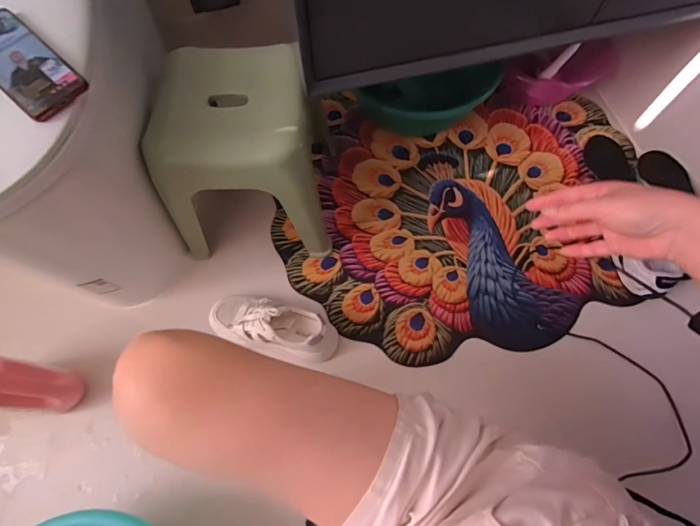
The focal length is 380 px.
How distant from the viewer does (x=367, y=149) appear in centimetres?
98.1

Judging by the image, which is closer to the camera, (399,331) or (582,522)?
(582,522)

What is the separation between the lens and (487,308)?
0.802 meters

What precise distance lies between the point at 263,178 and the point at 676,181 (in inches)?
36.02

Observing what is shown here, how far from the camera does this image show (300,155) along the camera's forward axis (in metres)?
0.626

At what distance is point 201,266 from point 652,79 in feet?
3.723

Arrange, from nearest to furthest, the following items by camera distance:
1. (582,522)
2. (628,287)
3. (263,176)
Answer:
(582,522), (263,176), (628,287)

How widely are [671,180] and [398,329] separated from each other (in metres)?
0.716

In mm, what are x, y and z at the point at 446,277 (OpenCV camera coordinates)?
(210, 32, 833)

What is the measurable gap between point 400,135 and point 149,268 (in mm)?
679

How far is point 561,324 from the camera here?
0.788 meters

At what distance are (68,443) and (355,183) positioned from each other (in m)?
0.808

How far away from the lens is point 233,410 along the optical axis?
1.009ft

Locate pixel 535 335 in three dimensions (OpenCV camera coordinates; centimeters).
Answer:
(37.6, 14.8, 77.5)

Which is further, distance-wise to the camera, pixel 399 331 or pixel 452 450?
pixel 399 331

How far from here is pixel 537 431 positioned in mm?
691

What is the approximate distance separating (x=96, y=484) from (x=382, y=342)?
631 mm

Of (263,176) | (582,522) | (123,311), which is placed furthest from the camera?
(123,311)

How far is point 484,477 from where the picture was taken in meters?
0.355

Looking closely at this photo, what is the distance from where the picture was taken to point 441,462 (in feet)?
1.113

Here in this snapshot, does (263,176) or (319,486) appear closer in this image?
(319,486)

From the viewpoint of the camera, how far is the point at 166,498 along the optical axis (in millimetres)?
726

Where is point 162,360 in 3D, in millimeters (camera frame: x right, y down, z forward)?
(-145, 75, 289)
